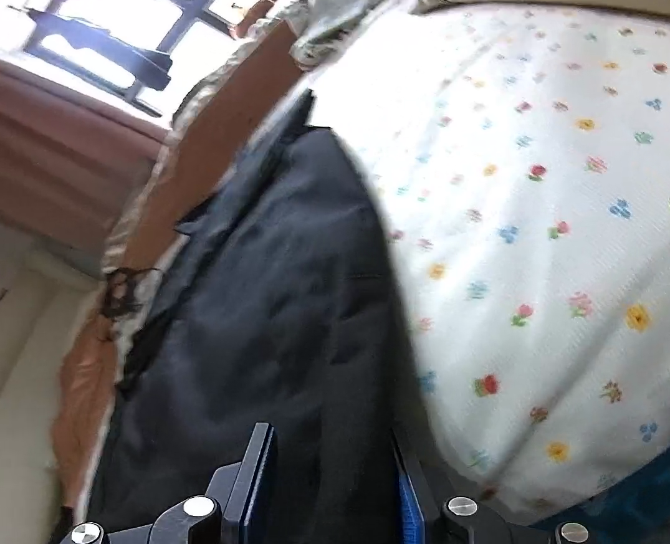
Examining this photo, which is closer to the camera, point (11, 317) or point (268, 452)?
point (268, 452)

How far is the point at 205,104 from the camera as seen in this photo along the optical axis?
879 mm

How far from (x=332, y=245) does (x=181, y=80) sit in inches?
91.33

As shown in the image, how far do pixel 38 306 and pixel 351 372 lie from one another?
2.014 meters

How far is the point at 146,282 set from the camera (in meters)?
0.935

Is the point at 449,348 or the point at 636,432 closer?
the point at 636,432

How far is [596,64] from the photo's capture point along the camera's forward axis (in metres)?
0.114

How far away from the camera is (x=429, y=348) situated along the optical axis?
116 mm

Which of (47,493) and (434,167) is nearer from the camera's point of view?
(434,167)

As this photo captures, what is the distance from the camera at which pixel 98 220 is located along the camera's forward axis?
168.9cm

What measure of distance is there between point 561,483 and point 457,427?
0.114 ft

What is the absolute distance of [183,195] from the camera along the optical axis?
3.023 ft

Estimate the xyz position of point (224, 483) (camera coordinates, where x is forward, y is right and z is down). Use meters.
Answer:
(0.081, -0.027, 0.051)

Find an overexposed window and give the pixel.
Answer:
(118,20)

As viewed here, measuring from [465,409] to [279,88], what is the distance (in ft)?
2.935

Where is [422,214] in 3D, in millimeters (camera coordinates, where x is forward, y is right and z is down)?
(159, 37, -25)

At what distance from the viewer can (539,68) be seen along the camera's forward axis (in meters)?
0.145

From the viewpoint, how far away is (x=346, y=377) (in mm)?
115
